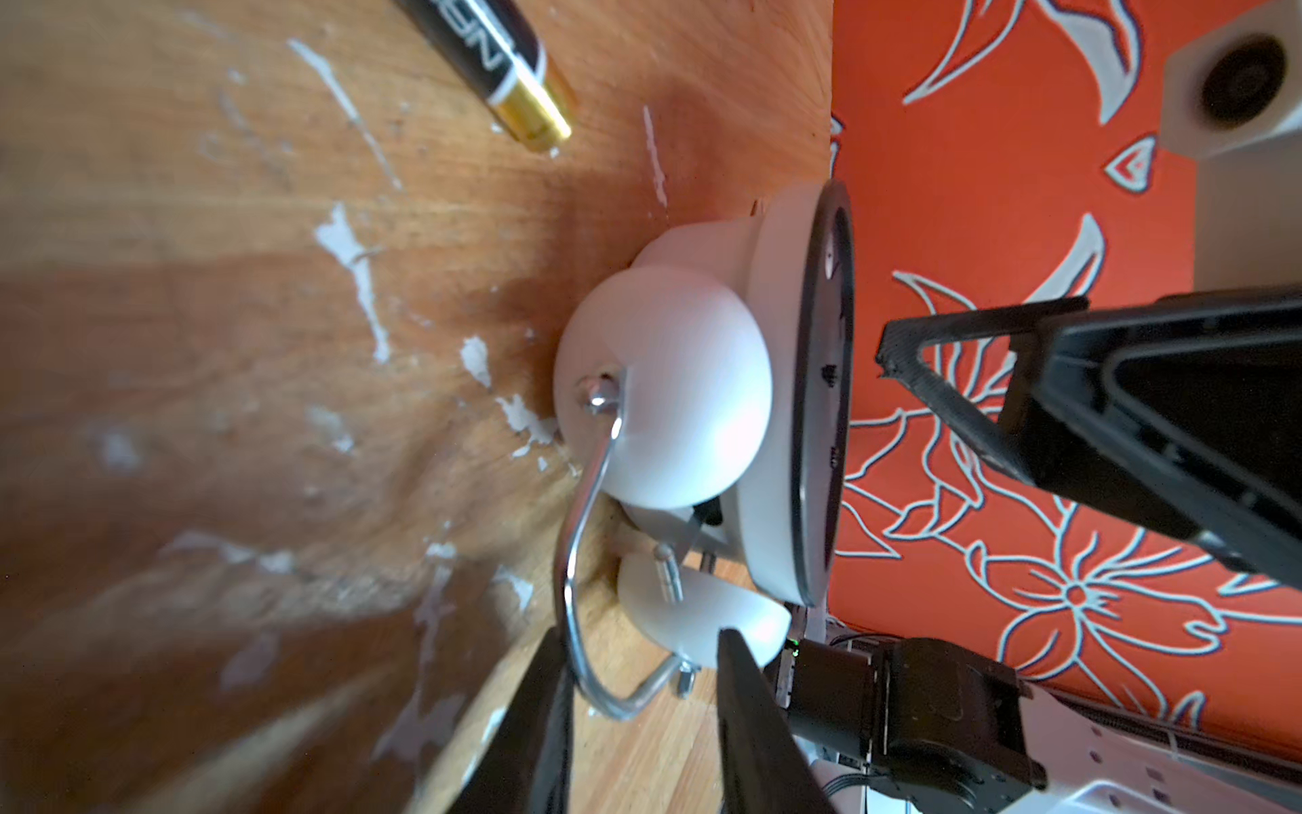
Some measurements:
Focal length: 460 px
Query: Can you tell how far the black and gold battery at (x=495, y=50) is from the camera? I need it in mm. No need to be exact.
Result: about 74 mm
